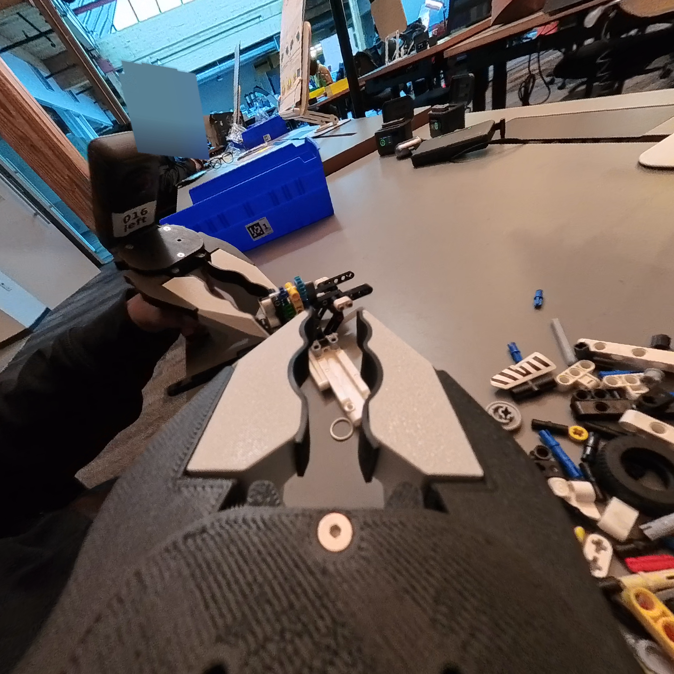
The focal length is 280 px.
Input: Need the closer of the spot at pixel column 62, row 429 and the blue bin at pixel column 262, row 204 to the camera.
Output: The spot at pixel column 62, row 429.
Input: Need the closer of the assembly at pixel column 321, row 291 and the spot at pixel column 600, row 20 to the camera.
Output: The assembly at pixel column 321, row 291.
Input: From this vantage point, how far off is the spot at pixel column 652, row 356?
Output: Approximately 14.9 centimetres.
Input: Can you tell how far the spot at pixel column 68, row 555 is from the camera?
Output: Approximately 22.0 centimetres.
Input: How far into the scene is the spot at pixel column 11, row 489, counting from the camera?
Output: Approximately 26.9 centimetres.
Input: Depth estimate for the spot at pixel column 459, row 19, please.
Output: Approximately 236.2 centimetres.
